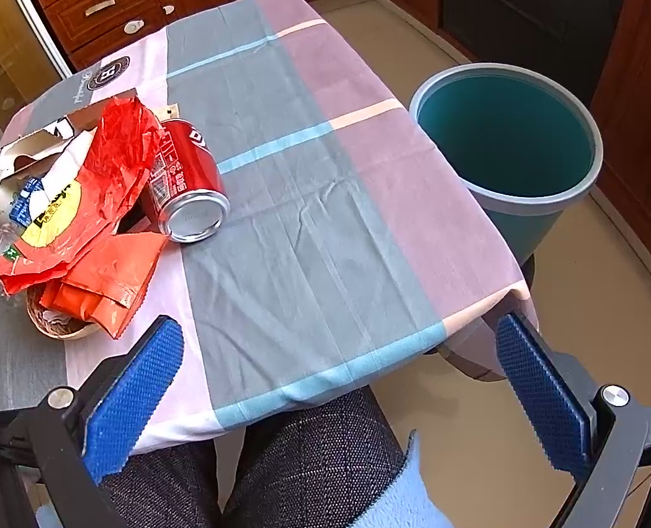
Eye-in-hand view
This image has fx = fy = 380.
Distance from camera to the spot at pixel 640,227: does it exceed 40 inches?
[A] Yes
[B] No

B

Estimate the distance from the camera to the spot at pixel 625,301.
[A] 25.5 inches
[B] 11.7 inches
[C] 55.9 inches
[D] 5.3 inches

A

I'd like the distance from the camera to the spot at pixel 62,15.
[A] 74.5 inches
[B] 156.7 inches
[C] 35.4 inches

C

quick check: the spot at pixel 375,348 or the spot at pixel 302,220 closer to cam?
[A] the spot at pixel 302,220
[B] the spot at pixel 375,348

B

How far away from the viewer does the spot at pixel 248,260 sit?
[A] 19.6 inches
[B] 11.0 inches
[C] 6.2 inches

B

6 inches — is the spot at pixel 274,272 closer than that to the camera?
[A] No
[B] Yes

A

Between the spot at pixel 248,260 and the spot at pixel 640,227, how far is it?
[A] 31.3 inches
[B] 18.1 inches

A

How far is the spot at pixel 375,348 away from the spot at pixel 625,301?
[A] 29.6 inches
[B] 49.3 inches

A

